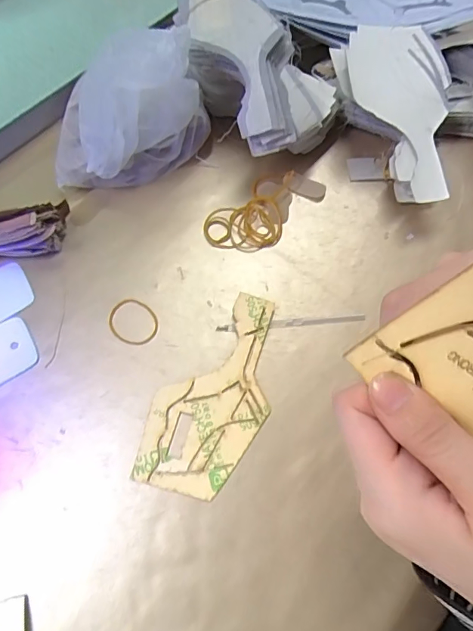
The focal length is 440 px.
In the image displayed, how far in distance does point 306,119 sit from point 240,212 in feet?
0.334

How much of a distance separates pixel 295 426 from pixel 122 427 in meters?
0.136

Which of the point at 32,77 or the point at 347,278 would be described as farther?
the point at 32,77

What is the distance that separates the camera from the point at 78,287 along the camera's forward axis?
1.300 ft

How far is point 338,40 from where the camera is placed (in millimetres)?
462

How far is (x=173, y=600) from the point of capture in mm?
301

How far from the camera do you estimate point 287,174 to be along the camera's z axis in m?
0.435

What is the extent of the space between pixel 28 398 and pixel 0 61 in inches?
14.63

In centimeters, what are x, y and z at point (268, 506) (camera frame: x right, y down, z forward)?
(2.3, 13.9, 32.3)

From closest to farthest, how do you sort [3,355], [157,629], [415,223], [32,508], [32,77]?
[157,629] → [32,508] → [3,355] → [415,223] → [32,77]

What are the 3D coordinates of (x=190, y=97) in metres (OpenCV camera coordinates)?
(-0.041, -0.193, 0.392)

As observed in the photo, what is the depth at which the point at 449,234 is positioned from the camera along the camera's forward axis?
0.417 m

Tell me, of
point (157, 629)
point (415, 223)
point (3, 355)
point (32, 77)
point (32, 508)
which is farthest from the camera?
point (32, 77)

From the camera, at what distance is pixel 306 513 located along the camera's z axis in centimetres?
32.0

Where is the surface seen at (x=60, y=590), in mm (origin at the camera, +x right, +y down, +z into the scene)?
(-121, 190, 306)

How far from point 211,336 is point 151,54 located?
0.706 feet

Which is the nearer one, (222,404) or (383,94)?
(222,404)

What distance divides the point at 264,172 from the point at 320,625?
0.382 meters

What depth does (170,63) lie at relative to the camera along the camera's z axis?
1.077 feet

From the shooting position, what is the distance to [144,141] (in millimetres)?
415

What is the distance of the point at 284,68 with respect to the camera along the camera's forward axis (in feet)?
1.322

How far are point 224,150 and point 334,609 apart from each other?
40.1 cm

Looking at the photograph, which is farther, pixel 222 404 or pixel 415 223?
pixel 415 223
